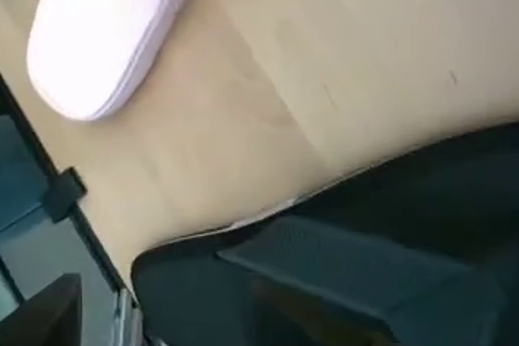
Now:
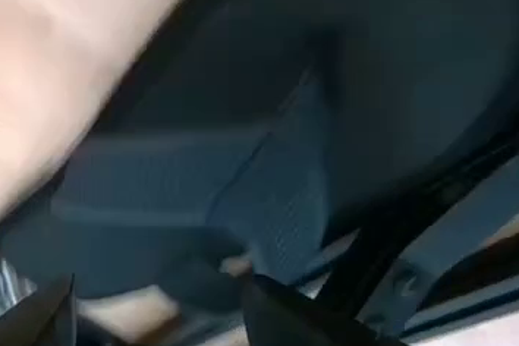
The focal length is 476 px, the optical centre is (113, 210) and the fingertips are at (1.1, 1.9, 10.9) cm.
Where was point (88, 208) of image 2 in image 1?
[263, 268]
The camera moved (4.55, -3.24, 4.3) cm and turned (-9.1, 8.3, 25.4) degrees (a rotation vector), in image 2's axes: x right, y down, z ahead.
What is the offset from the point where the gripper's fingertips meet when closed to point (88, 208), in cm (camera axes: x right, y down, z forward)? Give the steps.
In image 1: (263, 268)
Lens distortion: small
Without the rotation = (263, 268) rotated by (9.1, -8.3, -25.4) degrees = (186, 141)
Shift in x = 186 − 88 = 98 px
Pixels from centre = 186 − 113 = 73 px
Depth = (focal length × move right − pixels from centre × move ahead) ÷ shift = (476 × 4.55 − 73 × 4.3) ÷ 98 = (2165.8 − 313.9) ÷ 98 = 1851.9 ÷ 98 = 18.9 cm
Right of the camera = (x − centre x) × depth ÷ focal length = (88 − 113) × 18.9 ÷ 476 = -1.0 cm
Down from the camera = (y − centre y) × depth ÷ focal length = (208 − 210) × 18.9 ÷ 476 = -0.1 cm
From the fingertips = (right, down, depth) − fingertips = (-1.0, -0.1, 18.9) − (1.1, 1.9, 10.9) = (-2.1, -2.0, 8.0) cm
Would closing now pinch that exact spot? no
